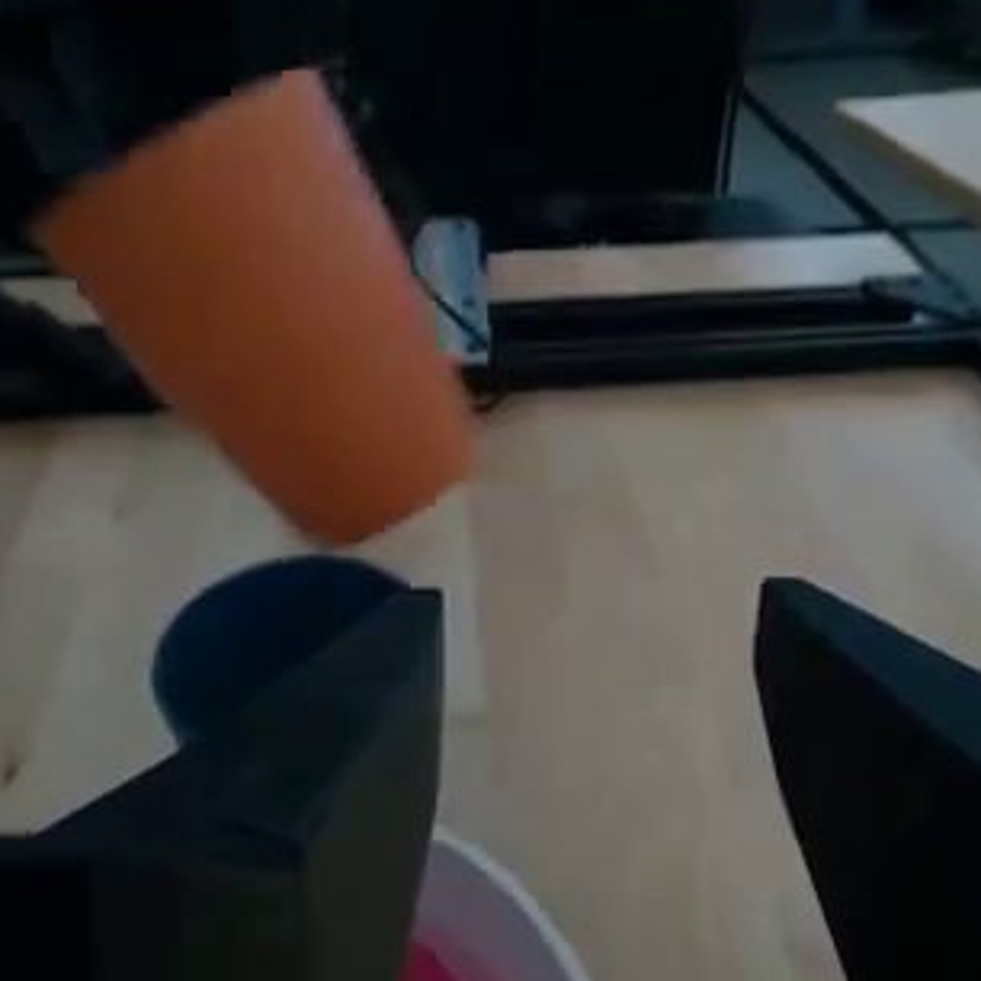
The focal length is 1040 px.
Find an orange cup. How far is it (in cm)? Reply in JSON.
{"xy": [226, 248], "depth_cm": 22.6}
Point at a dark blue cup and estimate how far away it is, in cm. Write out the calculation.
Pixel: (270, 617)
Edge pixels: (156, 698), (348, 558)
Size in pixels = √((348 − 156)² + (698 − 558)²) = 238 px
True size ≈ 6.9 cm
Depth = focal length × true size / size in pixels = 1040 × 6.9 / 238 = 30.2 cm
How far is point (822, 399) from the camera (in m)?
0.592
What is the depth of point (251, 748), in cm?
6.9
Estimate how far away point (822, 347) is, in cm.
61.5
